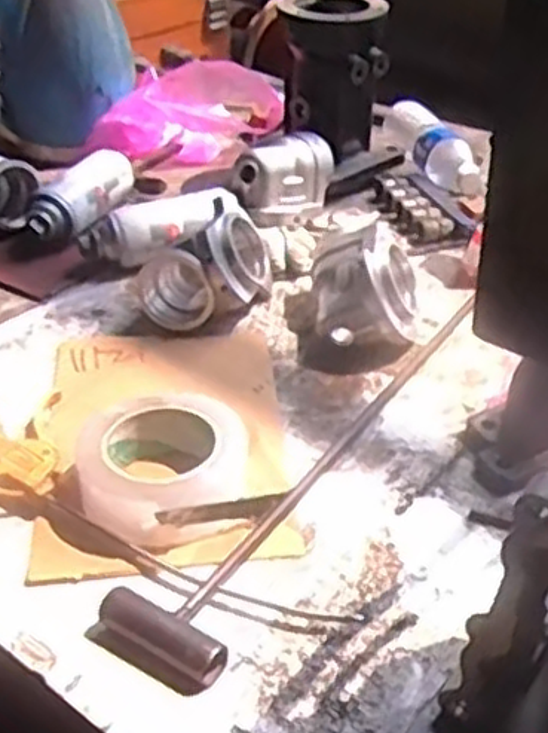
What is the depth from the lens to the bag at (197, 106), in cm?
122.8
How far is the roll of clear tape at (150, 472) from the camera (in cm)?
68.6
